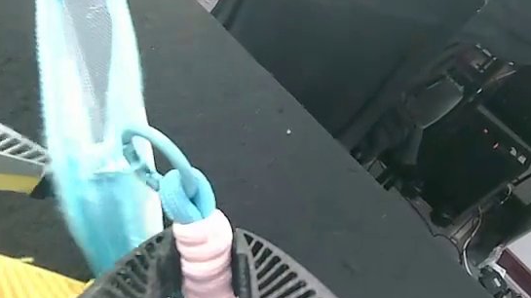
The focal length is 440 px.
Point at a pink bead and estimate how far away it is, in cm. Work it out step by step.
Pixel: (205, 271)
Opposite edges: (181, 272), (231, 264)
Size in the image = √((231 − 181)² + (272 − 264)²) = 51 px
Actual size ≈ 1.4 cm
Depth = focal length × actual size / size in the image = 440 × 1.4 / 51 = 12.1 cm
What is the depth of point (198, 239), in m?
0.12
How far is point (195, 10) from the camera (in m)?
0.58
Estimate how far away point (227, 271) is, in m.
0.12
